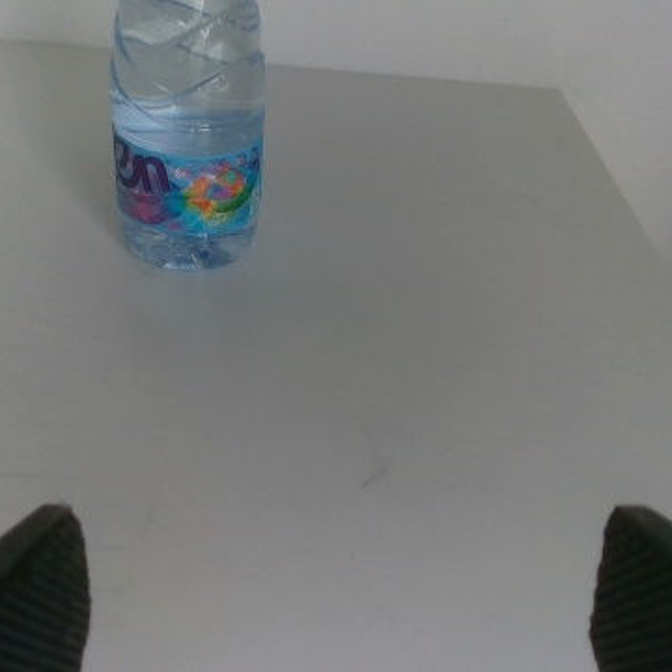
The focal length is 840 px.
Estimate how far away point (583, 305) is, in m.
0.39
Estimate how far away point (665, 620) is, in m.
0.10
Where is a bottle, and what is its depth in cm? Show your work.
Location: (187, 62)
Edges: (114, 135), (262, 135)
Apparent span = 262 - 114 = 148 px
True span: about 6.1 cm
Depth = focal length * true span / apparent span = 840 * 6.1 / 148 = 34.6 cm
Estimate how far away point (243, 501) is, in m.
0.28
